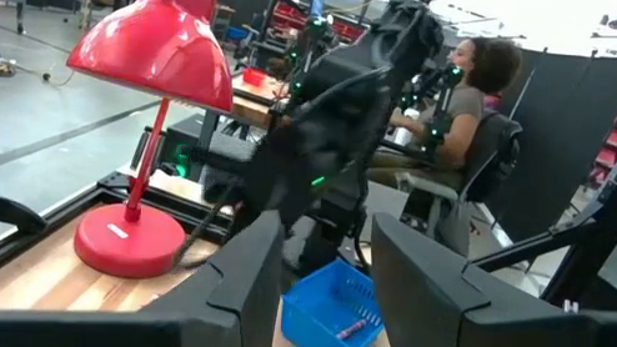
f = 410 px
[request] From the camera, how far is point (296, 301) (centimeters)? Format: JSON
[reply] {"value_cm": 52.3}
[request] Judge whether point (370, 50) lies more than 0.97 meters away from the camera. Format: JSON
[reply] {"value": false}
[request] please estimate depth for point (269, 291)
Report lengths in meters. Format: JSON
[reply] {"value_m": 0.080}
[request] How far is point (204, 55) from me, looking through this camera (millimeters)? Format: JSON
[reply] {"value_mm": 282}
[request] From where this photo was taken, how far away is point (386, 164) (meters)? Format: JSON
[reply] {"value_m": 1.853}
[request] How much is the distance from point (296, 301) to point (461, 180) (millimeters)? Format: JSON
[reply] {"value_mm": 1586}
